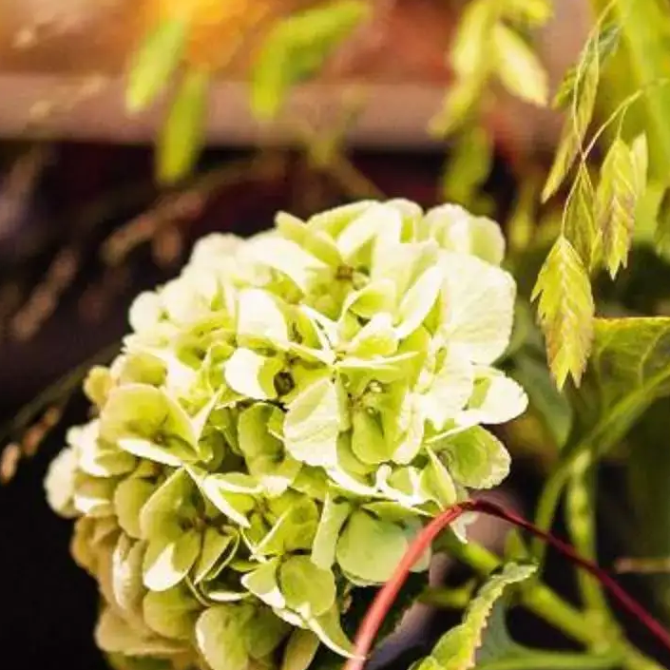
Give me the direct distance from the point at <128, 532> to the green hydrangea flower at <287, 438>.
0.051 meters
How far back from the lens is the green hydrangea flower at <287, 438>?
0.982 meters
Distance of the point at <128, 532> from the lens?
1.011 meters
